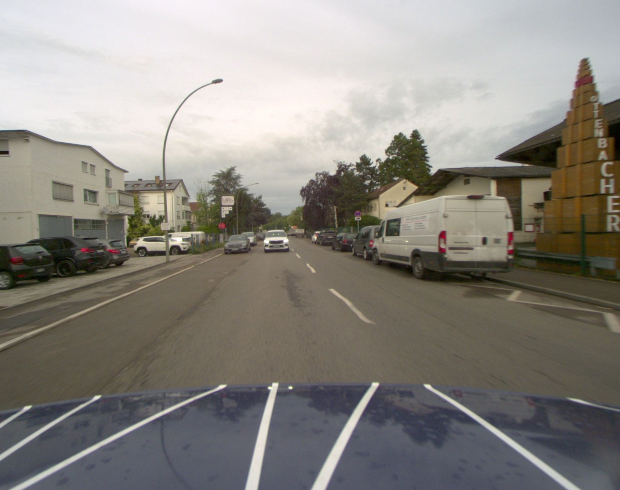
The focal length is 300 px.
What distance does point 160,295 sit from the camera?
26.4ft

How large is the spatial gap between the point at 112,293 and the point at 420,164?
2609 inches

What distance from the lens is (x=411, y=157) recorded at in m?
66.8

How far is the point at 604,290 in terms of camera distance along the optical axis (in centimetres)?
784

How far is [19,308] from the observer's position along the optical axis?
6.38 meters

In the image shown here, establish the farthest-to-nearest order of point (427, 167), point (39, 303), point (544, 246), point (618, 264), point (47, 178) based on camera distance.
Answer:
1. point (427, 167)
2. point (47, 178)
3. point (544, 246)
4. point (618, 264)
5. point (39, 303)

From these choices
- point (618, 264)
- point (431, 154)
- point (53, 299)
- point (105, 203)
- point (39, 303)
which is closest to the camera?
point (39, 303)

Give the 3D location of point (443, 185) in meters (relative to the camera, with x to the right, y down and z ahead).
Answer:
(13.53, -6.24, 32.46)

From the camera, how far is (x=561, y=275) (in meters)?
9.85

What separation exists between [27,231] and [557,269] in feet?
98.2

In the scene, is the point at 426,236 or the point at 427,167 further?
the point at 427,167

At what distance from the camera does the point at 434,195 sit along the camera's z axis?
35.1m

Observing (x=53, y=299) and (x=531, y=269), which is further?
(x=531, y=269)

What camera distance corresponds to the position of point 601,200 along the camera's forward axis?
9.38 meters

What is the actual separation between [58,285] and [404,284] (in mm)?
11851

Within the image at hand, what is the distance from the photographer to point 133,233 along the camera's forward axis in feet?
153

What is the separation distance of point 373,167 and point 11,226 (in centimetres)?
7481

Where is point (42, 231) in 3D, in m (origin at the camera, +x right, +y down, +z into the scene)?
(-20.29, -0.96, 20.06)

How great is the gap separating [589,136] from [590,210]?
7.24ft

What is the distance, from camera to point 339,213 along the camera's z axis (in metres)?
59.4

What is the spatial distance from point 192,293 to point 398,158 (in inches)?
2597

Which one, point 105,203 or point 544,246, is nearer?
point 544,246

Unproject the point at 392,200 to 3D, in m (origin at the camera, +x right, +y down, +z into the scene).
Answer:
(13.64, -7.63, 52.46)
